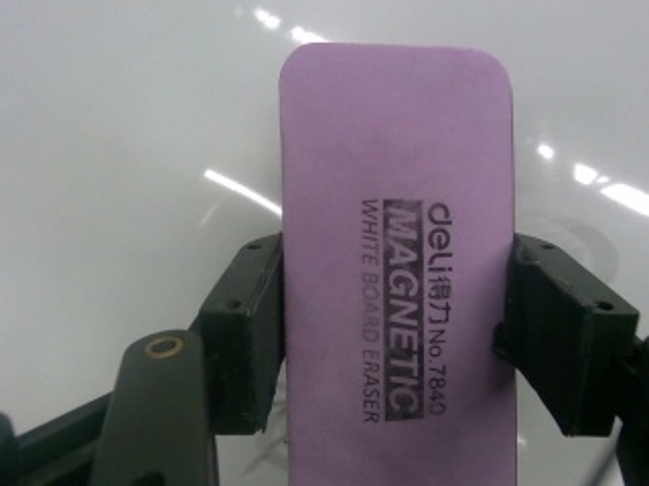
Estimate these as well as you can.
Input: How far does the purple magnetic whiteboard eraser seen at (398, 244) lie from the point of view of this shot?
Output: Roughly 8.3 centimetres from the viewpoint.
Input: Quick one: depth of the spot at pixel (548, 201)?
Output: 11.4 centimetres.
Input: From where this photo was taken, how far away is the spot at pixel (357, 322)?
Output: Approximately 8.5 centimetres.
